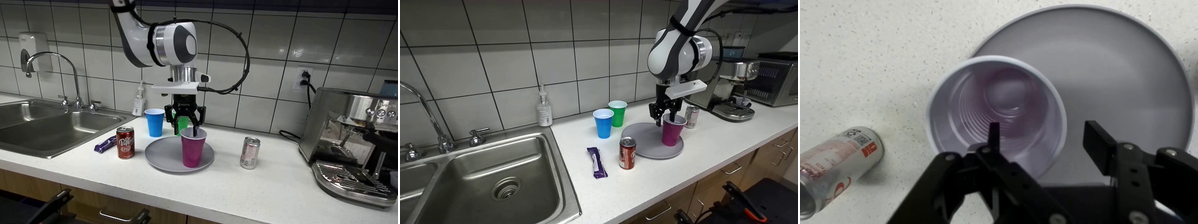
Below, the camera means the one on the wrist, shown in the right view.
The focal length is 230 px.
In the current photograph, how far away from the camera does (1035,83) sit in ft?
0.815

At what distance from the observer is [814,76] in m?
0.284

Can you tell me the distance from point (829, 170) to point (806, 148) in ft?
0.471

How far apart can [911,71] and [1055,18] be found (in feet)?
0.562

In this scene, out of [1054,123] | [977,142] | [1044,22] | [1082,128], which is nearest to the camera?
[1054,123]

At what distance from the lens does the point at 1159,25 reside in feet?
0.744

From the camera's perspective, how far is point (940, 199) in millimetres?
93

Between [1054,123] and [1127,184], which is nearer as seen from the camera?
[1127,184]

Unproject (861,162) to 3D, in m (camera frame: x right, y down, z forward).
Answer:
(-0.160, 0.061, 0.261)

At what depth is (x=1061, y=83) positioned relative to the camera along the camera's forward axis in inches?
9.88

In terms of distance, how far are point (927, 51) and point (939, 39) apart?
0.021 m

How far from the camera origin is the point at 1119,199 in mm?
77

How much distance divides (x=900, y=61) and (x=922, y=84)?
3.5cm

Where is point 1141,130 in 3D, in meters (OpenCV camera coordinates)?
(0.159, 0.023, 0.256)

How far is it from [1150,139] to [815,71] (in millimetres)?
407

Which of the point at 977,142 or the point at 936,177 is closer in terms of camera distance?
the point at 936,177

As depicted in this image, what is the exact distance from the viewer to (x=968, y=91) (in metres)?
0.202

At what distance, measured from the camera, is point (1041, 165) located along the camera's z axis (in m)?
0.159

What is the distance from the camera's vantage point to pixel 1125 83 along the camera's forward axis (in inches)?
9.60

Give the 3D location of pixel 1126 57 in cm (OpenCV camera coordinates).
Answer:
(13.0, -5.4, 23.5)

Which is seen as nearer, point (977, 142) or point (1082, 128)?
point (977, 142)

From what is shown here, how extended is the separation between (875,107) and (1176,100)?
0.347 m

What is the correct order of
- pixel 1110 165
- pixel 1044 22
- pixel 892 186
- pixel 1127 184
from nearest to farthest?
pixel 1127 184, pixel 1110 165, pixel 1044 22, pixel 892 186
